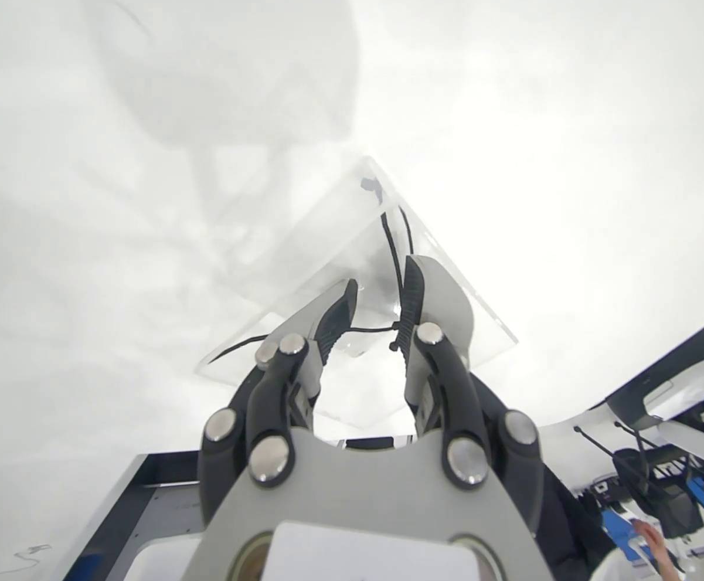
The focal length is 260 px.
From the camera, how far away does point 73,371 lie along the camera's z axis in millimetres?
156

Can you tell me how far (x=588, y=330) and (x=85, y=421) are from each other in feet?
1.165

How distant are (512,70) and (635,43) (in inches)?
1.75

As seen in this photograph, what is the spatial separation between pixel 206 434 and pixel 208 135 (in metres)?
0.089

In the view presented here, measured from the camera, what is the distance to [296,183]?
0.328 ft

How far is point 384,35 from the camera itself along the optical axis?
73 mm

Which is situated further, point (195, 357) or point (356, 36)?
point (195, 357)

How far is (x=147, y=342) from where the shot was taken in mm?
147

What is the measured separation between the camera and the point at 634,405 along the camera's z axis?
1.491m

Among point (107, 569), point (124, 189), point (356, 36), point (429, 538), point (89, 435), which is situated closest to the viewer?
point (429, 538)

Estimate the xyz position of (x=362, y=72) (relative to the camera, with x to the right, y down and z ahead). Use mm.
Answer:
(4, -69, 78)

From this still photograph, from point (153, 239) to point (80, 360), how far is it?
9.3 cm

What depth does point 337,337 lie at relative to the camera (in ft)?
0.352

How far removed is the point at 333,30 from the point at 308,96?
0.72 inches

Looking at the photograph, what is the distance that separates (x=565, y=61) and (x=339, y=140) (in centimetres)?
8.2

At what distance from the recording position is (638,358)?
22.9 cm

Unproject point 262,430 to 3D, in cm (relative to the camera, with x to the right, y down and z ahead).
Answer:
(-2.1, 3.3, 6.6)

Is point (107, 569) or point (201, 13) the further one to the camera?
point (107, 569)

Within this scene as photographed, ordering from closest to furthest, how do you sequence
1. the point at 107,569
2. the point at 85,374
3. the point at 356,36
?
the point at 356,36, the point at 85,374, the point at 107,569

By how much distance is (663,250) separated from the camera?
142 mm

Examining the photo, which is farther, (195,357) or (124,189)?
(195,357)

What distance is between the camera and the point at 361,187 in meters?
0.103

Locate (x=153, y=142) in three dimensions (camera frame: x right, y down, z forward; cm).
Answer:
(-6.4, -4.9, 8.8)
